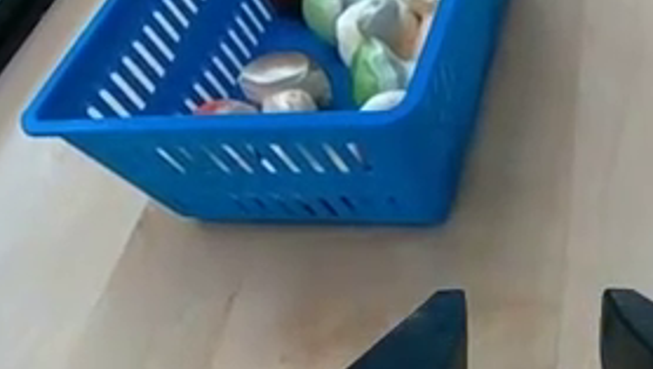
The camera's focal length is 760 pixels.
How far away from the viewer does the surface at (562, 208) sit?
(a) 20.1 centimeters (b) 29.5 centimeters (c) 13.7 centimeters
(a)
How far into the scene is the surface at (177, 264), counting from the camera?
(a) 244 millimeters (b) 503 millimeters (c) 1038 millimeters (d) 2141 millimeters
(a)
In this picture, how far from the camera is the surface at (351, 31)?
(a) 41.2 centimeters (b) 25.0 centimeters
(b)
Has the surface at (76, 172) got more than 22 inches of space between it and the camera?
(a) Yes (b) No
(b)
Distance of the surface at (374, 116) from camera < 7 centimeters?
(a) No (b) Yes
(a)
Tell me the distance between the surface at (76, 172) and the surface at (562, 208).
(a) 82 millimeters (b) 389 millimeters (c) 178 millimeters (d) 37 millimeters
(c)
